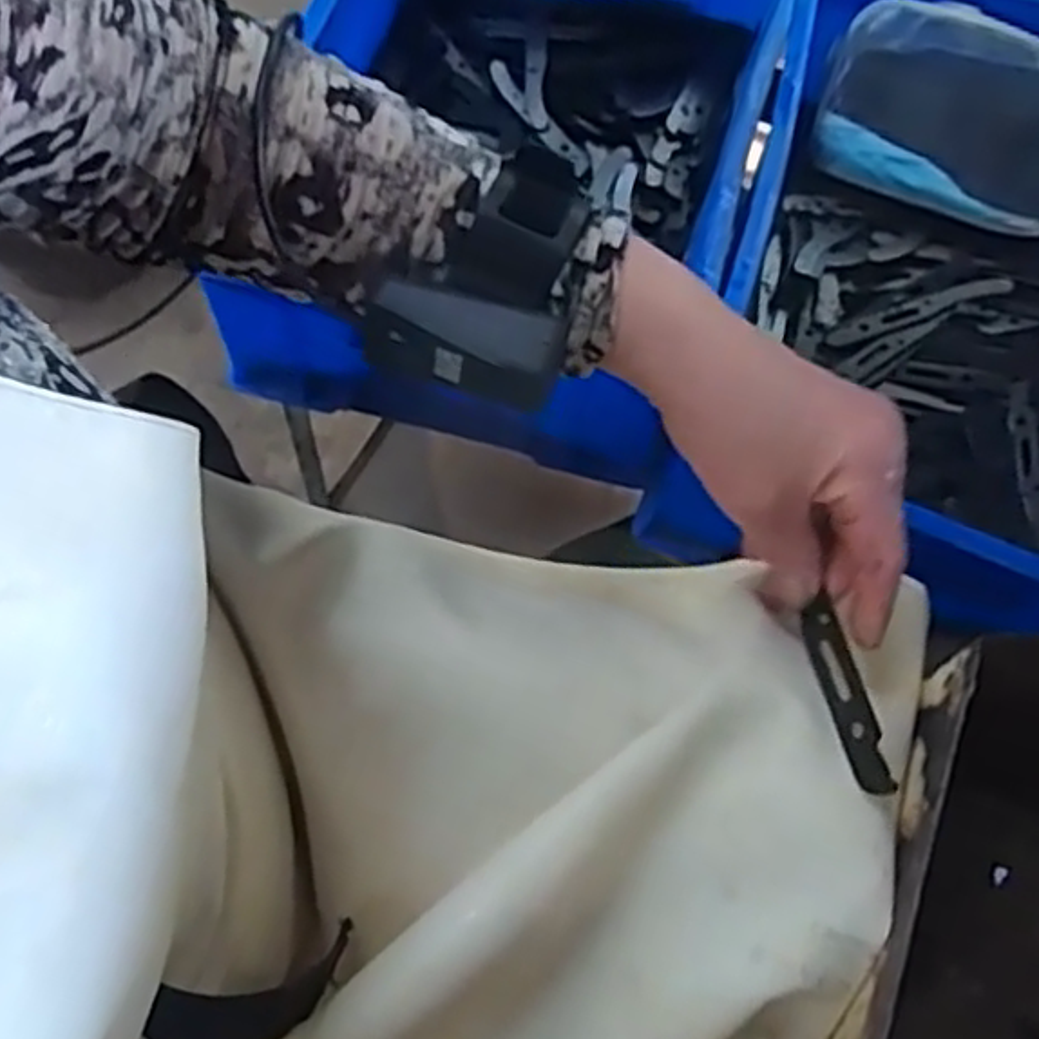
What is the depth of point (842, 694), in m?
0.41
